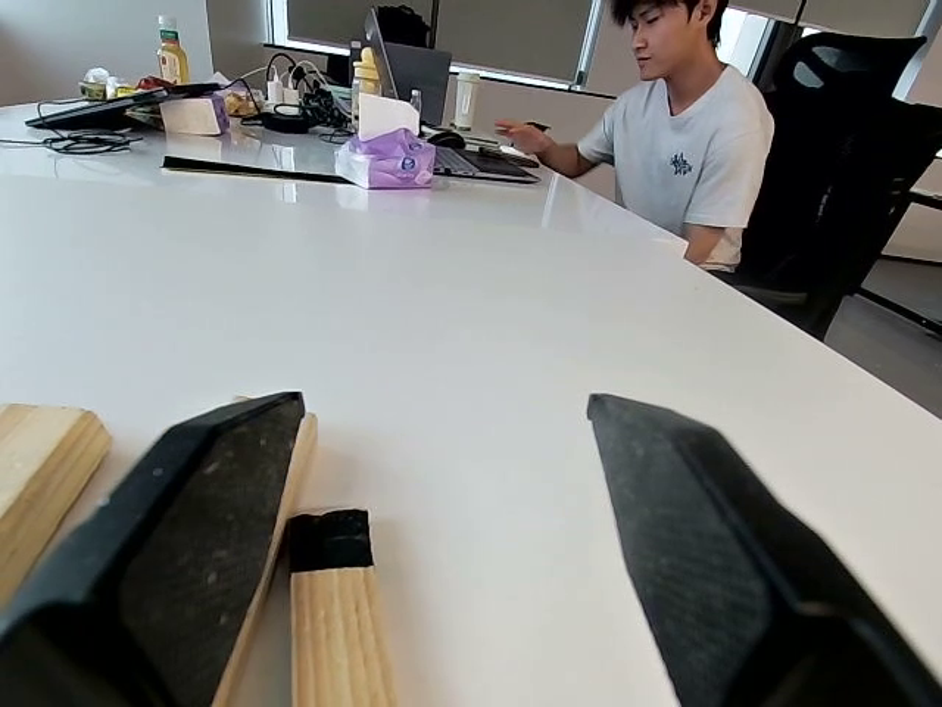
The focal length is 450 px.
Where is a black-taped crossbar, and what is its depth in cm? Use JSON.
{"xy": [334, 626], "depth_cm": 11.3}
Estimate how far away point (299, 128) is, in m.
0.953
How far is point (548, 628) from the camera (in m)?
0.137
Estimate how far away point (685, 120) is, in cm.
90.2
